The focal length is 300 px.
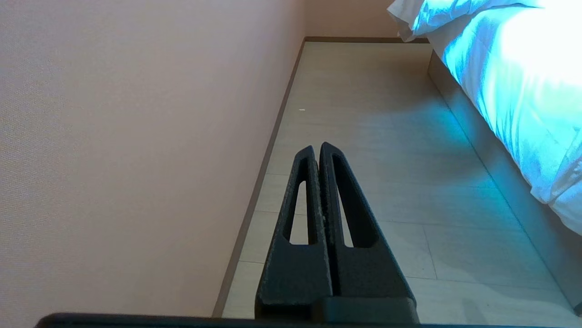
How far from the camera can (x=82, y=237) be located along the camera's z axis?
30.7cm

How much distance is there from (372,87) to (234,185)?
4.070 feet

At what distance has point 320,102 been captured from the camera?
1612 millimetres

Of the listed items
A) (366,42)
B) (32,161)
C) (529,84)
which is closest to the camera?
(32,161)

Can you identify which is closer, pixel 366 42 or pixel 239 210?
pixel 239 210

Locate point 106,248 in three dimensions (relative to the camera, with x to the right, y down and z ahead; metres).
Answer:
(-0.217, 0.094, 0.344)

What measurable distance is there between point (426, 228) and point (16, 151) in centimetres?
97.3

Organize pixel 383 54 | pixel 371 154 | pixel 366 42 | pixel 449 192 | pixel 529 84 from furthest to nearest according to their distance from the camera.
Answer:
pixel 366 42 → pixel 383 54 → pixel 371 154 → pixel 449 192 → pixel 529 84

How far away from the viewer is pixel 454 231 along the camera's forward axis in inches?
36.28

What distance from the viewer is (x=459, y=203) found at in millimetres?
1014

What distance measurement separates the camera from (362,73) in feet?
6.329

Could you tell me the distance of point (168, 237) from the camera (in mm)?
485

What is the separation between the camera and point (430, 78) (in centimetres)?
181.6

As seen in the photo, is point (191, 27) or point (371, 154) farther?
point (371, 154)

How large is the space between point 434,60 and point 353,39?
0.918m

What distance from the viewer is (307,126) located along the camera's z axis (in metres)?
1.421

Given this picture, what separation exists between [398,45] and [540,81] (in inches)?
74.50

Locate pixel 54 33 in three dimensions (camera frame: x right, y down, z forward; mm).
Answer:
(-215, -121, 265)

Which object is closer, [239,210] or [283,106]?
[239,210]

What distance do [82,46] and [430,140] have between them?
1304 mm

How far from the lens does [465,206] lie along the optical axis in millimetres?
1002

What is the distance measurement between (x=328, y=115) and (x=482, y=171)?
0.716 meters

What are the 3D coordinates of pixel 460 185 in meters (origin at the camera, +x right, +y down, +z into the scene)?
(0.619, 0.065, 1.083)
